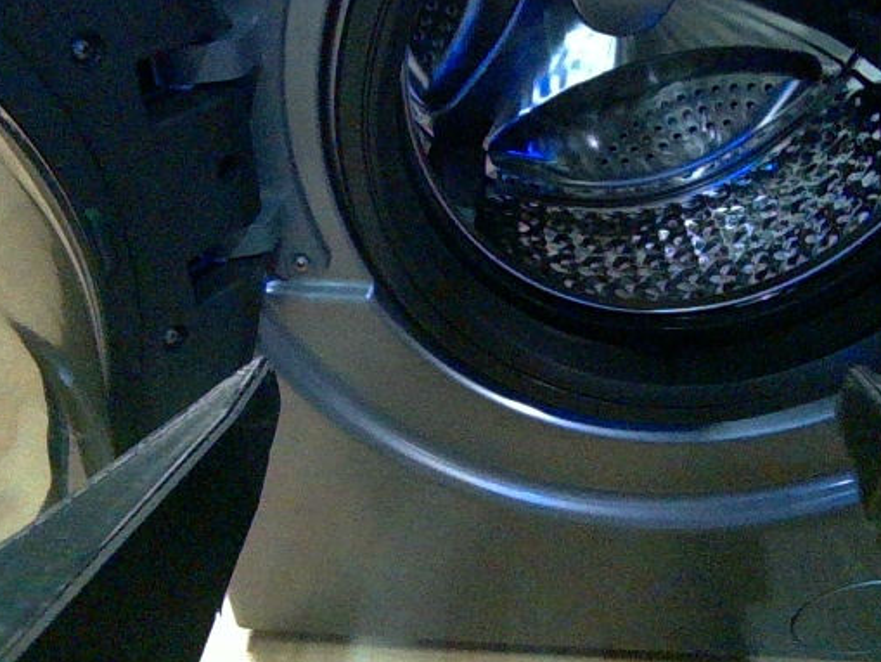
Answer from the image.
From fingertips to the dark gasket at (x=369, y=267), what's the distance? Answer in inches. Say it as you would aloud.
Eleven inches.
